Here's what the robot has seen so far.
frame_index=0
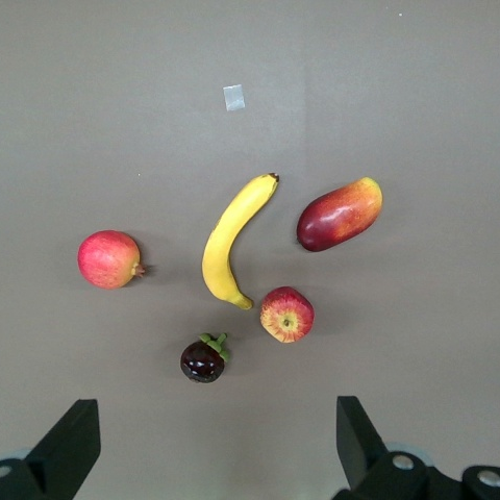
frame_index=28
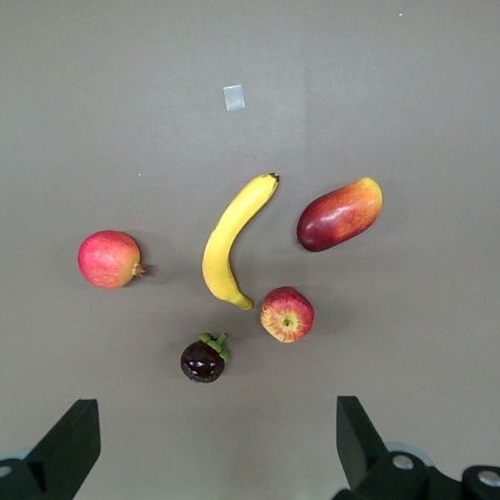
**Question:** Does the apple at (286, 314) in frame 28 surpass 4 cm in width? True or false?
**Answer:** True.

